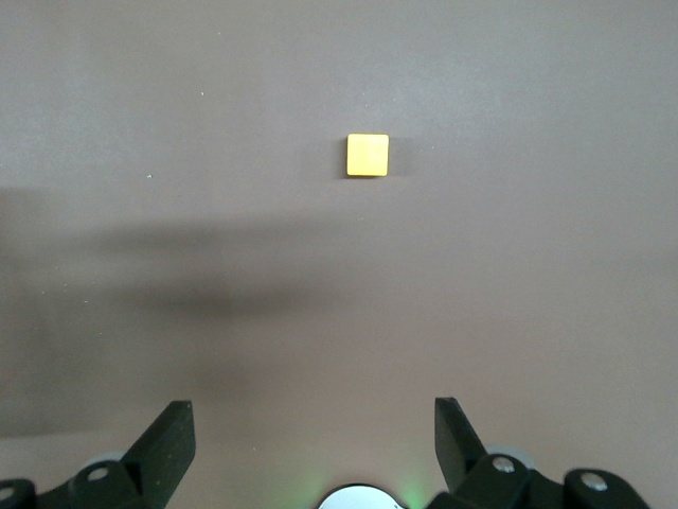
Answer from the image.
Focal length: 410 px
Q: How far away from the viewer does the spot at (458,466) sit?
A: It's 119 millimeters away.
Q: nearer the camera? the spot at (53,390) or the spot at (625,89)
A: Going with the spot at (625,89).
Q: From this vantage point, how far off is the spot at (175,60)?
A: Close to 530 millimeters.
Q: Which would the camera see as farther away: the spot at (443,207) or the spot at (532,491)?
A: That's the spot at (443,207).
